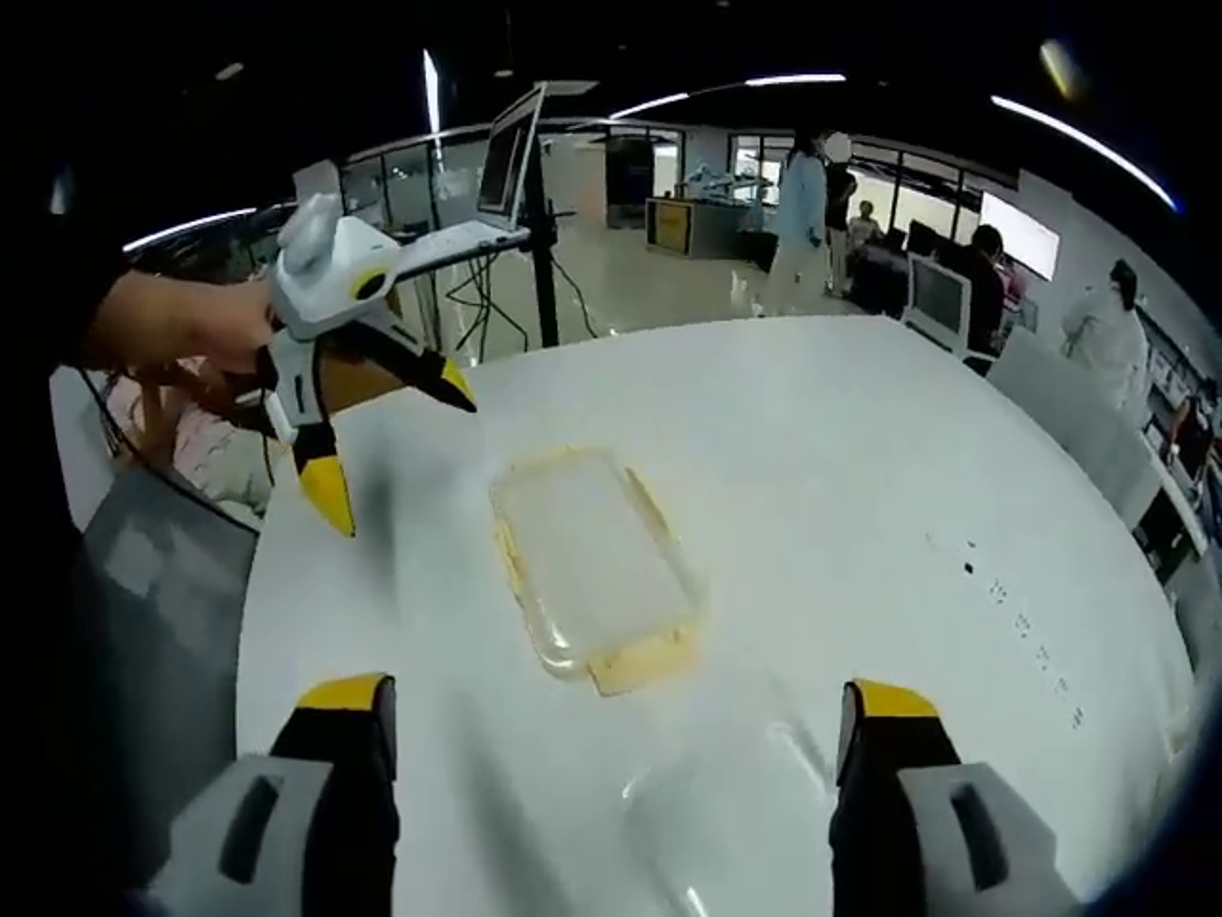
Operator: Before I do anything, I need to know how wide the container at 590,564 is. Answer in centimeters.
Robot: 11.6
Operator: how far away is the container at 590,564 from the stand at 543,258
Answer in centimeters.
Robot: 65.5
